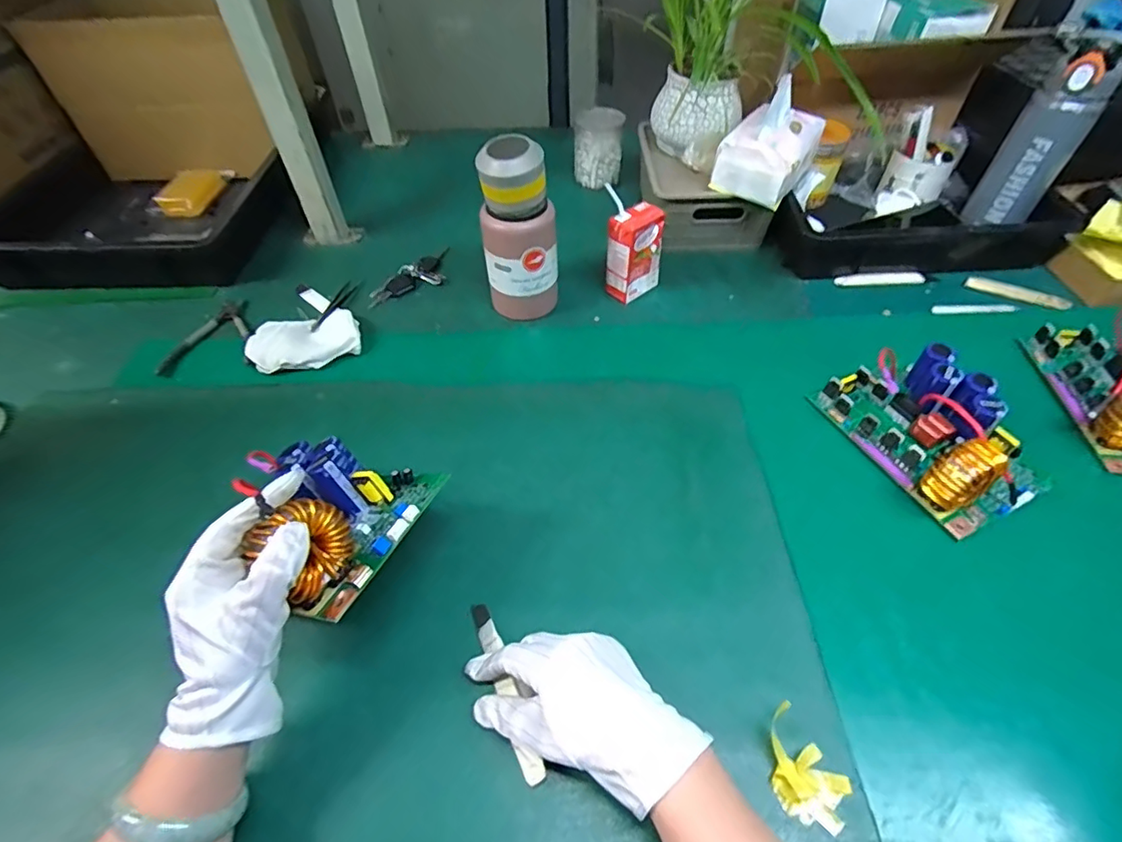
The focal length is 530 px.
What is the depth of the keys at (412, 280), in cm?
74.3
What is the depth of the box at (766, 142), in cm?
68.9
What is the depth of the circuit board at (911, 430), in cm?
52.6
